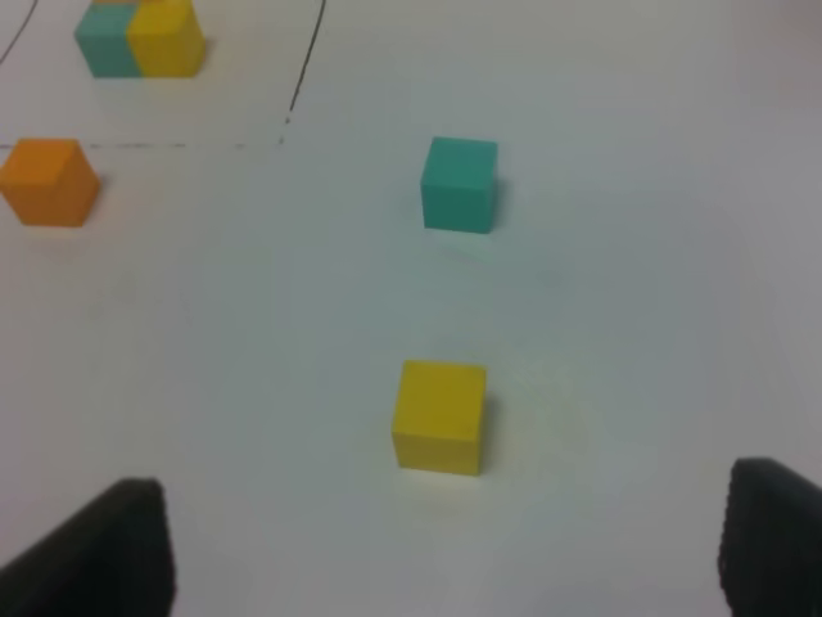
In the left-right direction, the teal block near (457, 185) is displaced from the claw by 0.02 m to the right.
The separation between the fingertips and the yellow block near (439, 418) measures 0.20 m.
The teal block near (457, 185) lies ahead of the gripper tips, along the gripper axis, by 0.30 m.
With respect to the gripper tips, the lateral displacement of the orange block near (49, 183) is 0.20 m to the left.
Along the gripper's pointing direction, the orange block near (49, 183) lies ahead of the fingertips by 0.33 m.
